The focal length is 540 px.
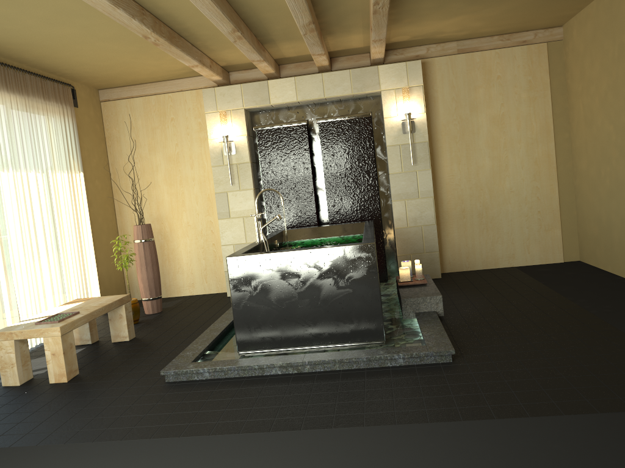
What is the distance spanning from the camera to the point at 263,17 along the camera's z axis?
15.2 feet

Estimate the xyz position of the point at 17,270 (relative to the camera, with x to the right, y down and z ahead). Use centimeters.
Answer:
(-260, 40, 477)

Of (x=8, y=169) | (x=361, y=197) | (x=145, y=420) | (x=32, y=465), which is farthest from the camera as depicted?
(x=361, y=197)

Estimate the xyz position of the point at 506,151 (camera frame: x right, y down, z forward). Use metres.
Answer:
(2.22, -0.85, 6.21)

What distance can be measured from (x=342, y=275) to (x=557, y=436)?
5.82 ft

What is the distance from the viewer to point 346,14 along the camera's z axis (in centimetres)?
477

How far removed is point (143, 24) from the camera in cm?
402

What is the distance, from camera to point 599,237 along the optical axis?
5.61 m

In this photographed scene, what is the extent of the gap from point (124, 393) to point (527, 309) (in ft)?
10.2

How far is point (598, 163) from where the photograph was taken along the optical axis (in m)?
5.46

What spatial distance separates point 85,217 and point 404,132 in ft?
12.0

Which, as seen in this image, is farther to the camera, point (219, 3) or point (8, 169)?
point (8, 169)

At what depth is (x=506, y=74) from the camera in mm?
6140

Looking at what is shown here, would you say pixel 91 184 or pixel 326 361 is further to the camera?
pixel 91 184

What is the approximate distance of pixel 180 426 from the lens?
286 centimetres

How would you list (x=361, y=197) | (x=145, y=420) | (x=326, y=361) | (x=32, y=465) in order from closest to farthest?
(x=32, y=465)
(x=145, y=420)
(x=326, y=361)
(x=361, y=197)

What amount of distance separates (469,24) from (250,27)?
2.29 meters

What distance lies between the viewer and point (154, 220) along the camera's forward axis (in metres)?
6.73

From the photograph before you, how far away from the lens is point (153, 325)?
5330mm

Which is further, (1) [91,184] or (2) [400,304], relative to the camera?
(1) [91,184]

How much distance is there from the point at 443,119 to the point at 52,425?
4.97 meters

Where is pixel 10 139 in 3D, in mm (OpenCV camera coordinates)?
(-2710, -771, 4850)

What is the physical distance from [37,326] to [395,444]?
2.77 m
